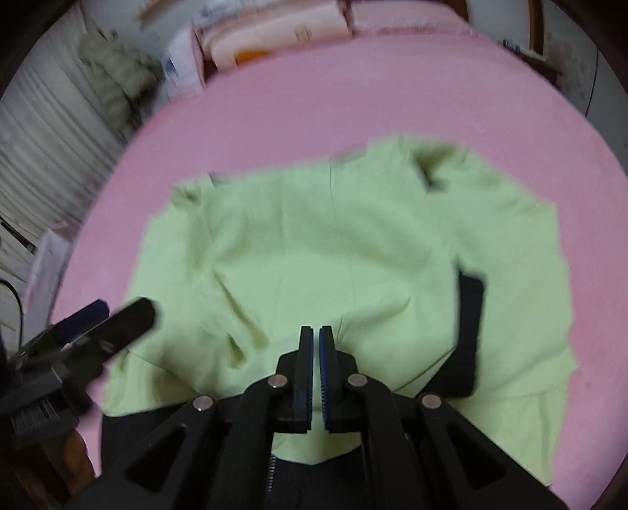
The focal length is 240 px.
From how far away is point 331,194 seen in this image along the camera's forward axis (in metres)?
0.197

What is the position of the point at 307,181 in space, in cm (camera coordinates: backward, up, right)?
(-20.6, 7.9, -0.7)

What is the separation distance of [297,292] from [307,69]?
0.687 meters

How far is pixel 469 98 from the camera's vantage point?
1.033 feet

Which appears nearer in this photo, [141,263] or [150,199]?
[141,263]

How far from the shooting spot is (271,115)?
0.424 metres

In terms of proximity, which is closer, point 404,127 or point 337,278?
point 337,278

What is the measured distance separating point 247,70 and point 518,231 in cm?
105.4

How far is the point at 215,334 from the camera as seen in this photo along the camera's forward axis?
0.210 m

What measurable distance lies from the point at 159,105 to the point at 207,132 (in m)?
1.278

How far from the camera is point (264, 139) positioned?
1.266 feet

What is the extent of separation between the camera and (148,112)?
44.27 inches

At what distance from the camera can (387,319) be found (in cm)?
17.0

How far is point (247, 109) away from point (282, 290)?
51.8cm

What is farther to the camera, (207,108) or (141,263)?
(207,108)

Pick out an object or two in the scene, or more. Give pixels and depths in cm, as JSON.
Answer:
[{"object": "large light-green garment", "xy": [306, 243], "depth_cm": 21.0}]

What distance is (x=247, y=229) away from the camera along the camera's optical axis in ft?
0.733

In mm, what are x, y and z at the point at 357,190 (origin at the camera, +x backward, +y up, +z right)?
(-189, 65, 35)
